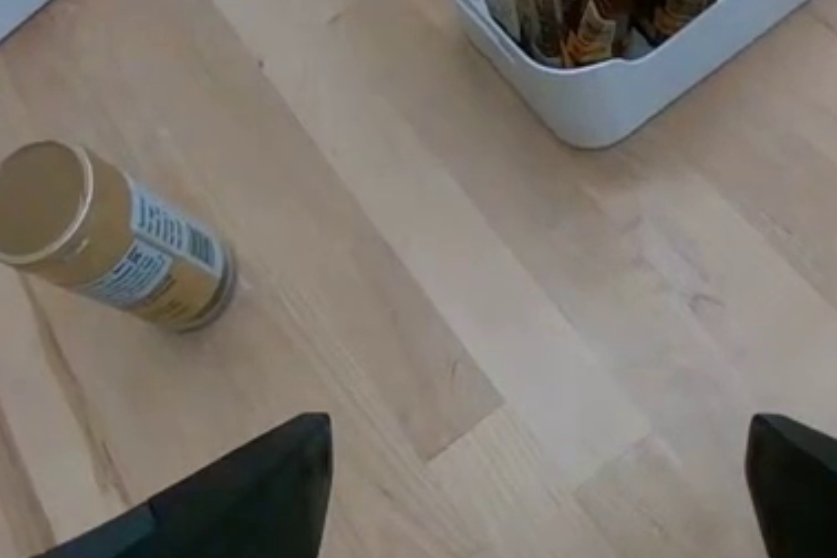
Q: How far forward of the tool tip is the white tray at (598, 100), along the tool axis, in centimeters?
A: 23.1
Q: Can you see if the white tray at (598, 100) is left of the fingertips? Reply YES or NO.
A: NO
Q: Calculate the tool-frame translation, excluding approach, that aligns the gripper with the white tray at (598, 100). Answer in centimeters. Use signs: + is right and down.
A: (4.4, -3.5)
